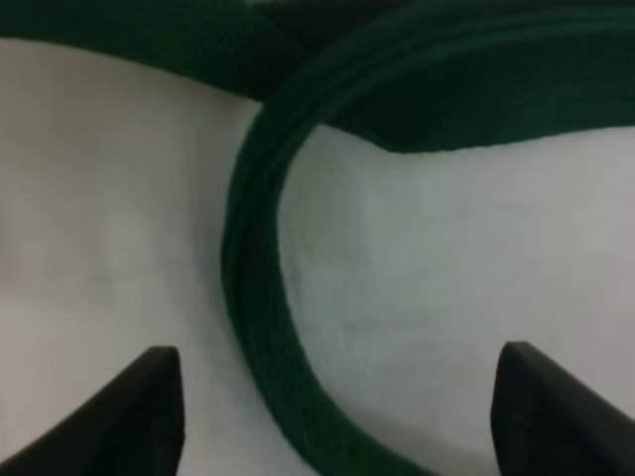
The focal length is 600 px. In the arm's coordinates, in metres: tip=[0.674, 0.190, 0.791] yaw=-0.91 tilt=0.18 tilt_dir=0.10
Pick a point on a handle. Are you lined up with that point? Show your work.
Handle: pixel (252, 287)
Going straight down, the gripper lands at: (318, 307)
Error right in the image: about -0.018 m
Error up in the image: about 0.008 m
Image right, in the arm's axes = (cos(yaw), sin(yaw)) = (cos(-0.91), sin(-0.91)) = (0.614, -0.790)
Image up, in the arm's axes = (-sin(yaw), cos(yaw)) = (0.790, 0.614)
Move = error right * image right + error up * image up = -0.018 * (0.614, -0.790) + 0.008 * (0.790, 0.614) = (-0.005, 0.019) m
Goal = tip + move = (0.674, 0.190) + (-0.005, 0.019) = (0.669, 0.209) m
Length of the move = sqrt((-0.005)^2 + 0.019^2) = 0.01965 m
Lined up (within 0.02 m)? 0.01965 < 0.02, so yes
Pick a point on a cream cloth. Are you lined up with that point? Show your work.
Cream cloth: pixel (426, 267)
Going straight down, the gripper lands at: (318, 307)
Error right in the image: about 0.031 m
Error up in the image: about 0.012 m
Image right, in the arm's axes = (cos(yaw), sin(yaw)) = (cos(-0.91), sin(-0.91)) = (0.614, -0.790)
Image up, in the arm's axes = (-sin(yaw), cos(yaw)) = (0.790, 0.614)
Move = error right * image right + error up * image up = 0.031 * (0.614, -0.790) + 0.012 * (0.790, 0.614) = (0.029, -0.017) m
Goal = tip + move = (0.674, 0.190) + (0.029, -0.017) = (0.703, 0.173) m
Length of the move = sqrt(0.029^2 + (-0.017)^2) = 0.034 m
Lined up (within 0.02 m)? 0.034 >= 0.02, so no
